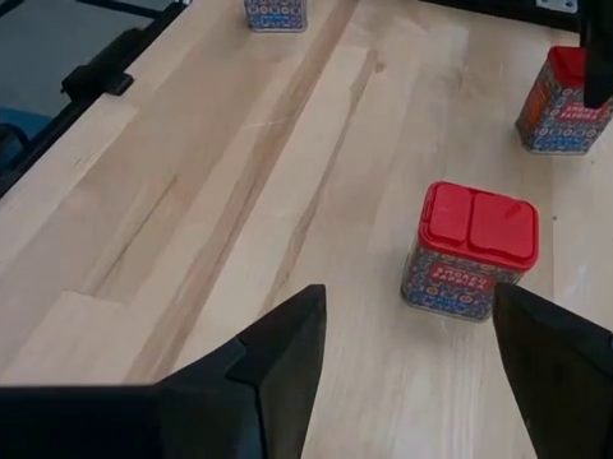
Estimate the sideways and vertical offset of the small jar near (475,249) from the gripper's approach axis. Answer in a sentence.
It's 1.8 inches right and 1.2 inches down in the gripper's frame.
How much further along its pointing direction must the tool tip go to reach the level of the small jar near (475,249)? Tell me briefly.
Roughly 4.2 inches.
